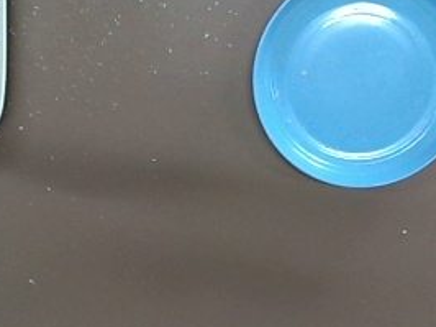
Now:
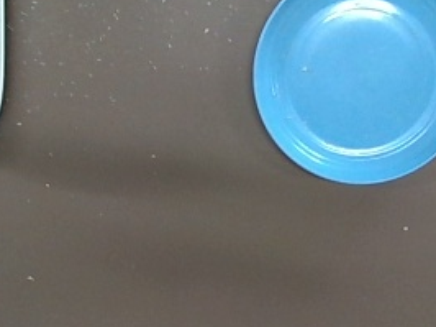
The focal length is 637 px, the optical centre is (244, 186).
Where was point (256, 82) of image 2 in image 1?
[256, 87]
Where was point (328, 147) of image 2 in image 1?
[327, 150]
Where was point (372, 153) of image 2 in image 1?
[371, 157]
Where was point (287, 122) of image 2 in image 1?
[287, 126]
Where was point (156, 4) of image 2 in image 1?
[157, 9]
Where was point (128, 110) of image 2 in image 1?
[129, 115]
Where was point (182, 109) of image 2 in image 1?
[183, 113]
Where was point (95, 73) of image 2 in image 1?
[97, 77]
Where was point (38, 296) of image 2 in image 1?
[39, 299]
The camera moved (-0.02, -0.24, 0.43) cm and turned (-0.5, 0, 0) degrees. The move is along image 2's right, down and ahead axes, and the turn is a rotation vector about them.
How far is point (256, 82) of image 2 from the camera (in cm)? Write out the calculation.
Same point in image 1: (256, 87)
Lens distortion: small
Without the rotation = (256, 87) rotated by (0.5, 0, 0) degrees = (256, 81)
Parallax in y = 81 − 82 = -1 px, too small to triangulate
Depth ≈ 56.6 cm
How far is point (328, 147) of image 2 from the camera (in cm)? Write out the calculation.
Same point in image 1: (327, 150)
Lens distortion: small
Without the rotation = (327, 150) rotated by (0.5, 0, 0) degrees = (327, 144)
Parallax in y = 144 − 147 = -3 px, too small to triangulate
Depth ≈ 59.5 cm
